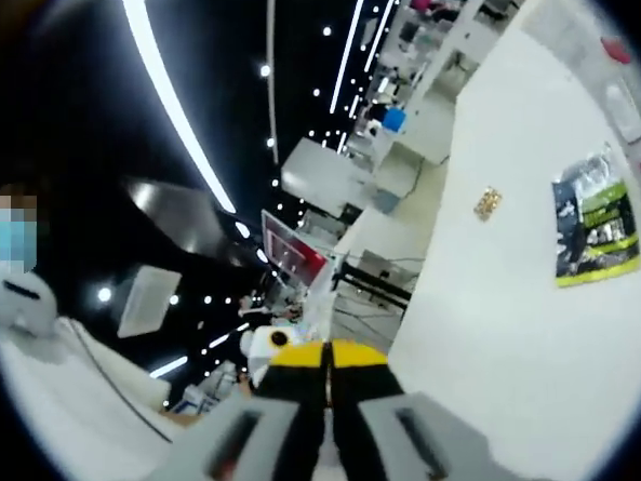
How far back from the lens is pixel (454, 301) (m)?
Close to 0.327 m.
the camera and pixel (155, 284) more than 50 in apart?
Yes.
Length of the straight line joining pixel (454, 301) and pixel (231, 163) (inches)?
Close to 143.8 in.
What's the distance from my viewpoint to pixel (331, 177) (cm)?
Close to 458.3 cm.
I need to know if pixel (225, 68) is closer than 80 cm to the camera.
No.
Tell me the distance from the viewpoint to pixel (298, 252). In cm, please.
It's 67.3 cm away.
